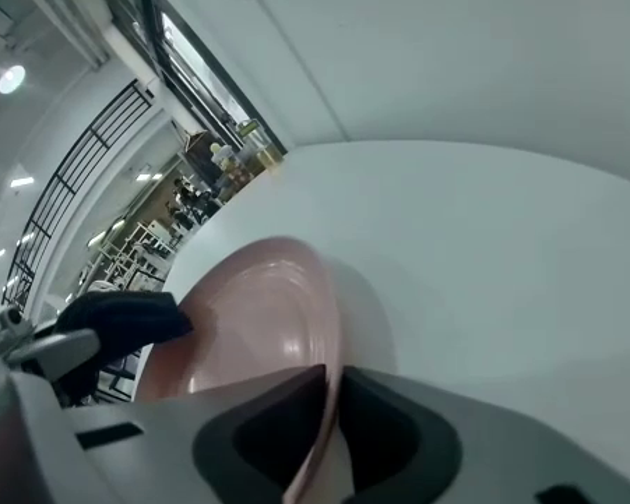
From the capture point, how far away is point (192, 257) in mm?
553

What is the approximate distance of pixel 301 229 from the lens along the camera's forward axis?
0.294 meters

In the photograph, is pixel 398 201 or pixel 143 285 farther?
pixel 143 285

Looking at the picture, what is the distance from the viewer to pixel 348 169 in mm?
340

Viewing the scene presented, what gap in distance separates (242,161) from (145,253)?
15.958 ft

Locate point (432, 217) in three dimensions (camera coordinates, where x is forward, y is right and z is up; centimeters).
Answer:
(17.0, 10.5, 3.3)

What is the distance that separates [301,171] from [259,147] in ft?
0.892

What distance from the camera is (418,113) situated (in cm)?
30.9

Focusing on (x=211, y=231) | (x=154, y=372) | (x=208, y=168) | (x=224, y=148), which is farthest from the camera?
(x=208, y=168)

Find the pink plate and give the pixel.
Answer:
(242, 317)

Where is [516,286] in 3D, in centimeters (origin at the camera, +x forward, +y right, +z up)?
(9.3, 12.1, -2.0)

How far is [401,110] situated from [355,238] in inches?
11.79

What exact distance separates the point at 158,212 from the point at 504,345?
18.310ft

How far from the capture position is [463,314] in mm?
106

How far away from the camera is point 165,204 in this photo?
166.10 inches

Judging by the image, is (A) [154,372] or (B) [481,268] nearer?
(B) [481,268]

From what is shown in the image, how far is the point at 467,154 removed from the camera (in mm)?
194

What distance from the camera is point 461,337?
0.098 metres
